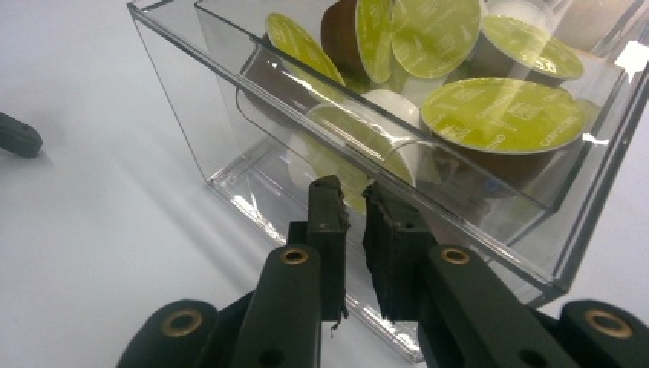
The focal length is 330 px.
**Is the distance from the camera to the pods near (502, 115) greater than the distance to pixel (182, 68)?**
no

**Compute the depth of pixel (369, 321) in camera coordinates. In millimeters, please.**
about 164 mm

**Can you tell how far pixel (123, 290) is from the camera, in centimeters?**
about 17.0 cm

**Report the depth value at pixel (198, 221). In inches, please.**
about 7.6 in

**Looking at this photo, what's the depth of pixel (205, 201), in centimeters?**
about 20.2 cm

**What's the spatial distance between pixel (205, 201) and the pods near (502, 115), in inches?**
about 6.5 in

